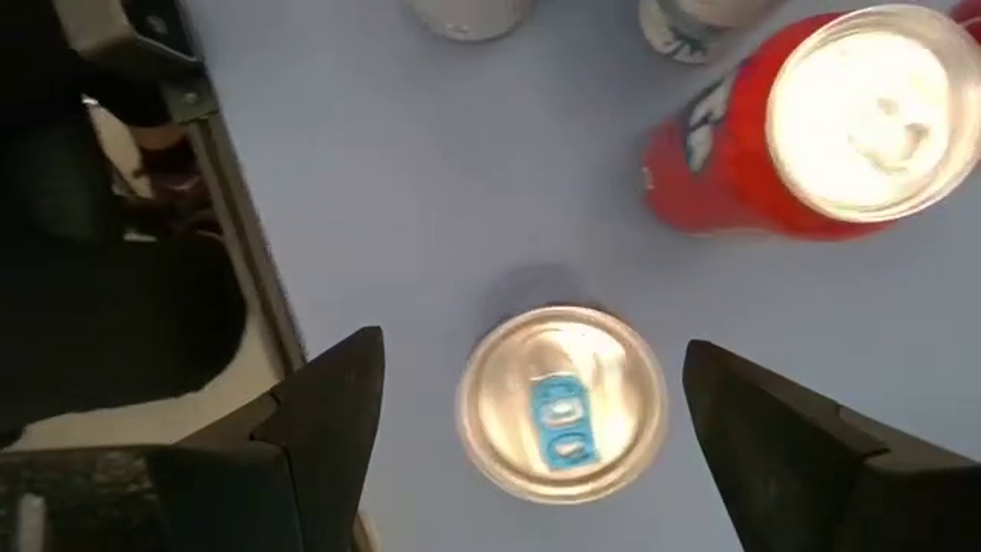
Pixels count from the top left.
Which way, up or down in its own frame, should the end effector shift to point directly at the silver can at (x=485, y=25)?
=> up
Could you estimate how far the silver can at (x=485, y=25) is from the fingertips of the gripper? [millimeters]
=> approx 203 millimeters
